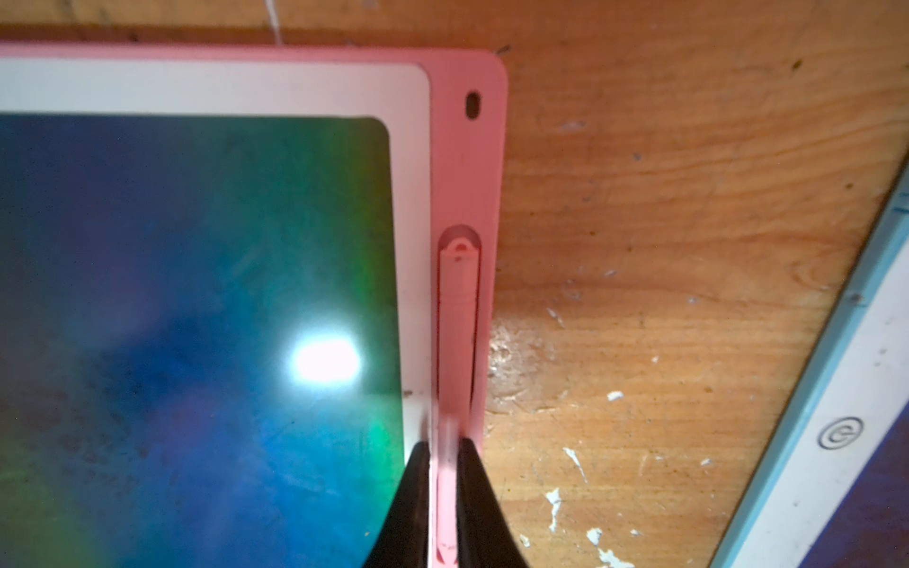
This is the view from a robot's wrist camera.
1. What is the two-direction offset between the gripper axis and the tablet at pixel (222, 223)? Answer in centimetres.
Move the gripper 5.3 centimetres left and 6.5 centimetres up.
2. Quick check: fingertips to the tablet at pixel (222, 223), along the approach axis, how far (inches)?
I'd say 0.3 inches.
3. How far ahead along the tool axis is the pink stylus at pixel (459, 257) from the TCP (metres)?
Approx. 0.008 metres.
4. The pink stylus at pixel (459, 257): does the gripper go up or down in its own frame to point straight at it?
Move the gripper up.
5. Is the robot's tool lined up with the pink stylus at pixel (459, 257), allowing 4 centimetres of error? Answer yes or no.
no
